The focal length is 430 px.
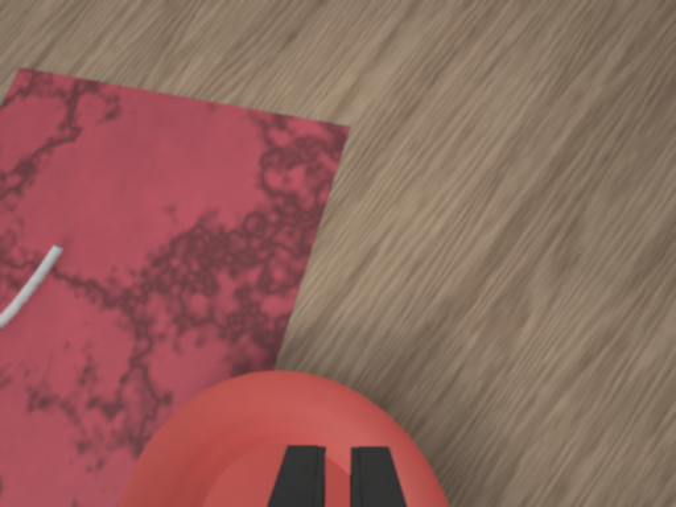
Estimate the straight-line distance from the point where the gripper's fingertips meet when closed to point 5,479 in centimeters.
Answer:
19.8

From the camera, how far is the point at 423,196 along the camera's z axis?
20.9 cm

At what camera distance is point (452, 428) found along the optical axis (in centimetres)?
18.3

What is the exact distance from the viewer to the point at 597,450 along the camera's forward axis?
171mm

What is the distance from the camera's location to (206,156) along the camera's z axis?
23.7 centimetres

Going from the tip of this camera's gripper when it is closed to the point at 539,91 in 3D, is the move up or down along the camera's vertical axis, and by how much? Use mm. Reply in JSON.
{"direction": "up", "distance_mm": 143}

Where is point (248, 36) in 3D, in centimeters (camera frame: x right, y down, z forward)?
(-5.2, -12.7, 25.1)

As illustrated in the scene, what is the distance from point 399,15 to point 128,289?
0.208 metres

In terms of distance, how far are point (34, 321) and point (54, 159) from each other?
0.317ft

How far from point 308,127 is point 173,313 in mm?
120

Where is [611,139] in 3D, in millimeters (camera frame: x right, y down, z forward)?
(126, -53, 198)

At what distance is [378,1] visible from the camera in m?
0.239

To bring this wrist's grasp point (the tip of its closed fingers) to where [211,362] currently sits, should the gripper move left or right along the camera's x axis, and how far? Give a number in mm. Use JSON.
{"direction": "left", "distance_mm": 61}

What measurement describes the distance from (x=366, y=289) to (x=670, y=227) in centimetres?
13.4

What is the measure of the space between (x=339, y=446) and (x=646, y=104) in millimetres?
208

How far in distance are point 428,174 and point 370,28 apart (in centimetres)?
9.3

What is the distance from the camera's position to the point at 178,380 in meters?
0.210

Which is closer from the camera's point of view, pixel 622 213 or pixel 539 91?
pixel 622 213

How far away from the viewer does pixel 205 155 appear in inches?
9.33

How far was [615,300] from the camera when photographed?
0.597 ft

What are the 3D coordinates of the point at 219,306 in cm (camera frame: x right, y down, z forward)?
(-5.9, 2.7, 21.5)

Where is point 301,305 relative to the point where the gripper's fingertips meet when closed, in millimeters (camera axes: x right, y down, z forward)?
(-18, -38, 85)

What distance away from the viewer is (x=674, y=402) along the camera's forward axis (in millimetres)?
170

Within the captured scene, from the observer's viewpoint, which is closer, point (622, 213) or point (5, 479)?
point (622, 213)
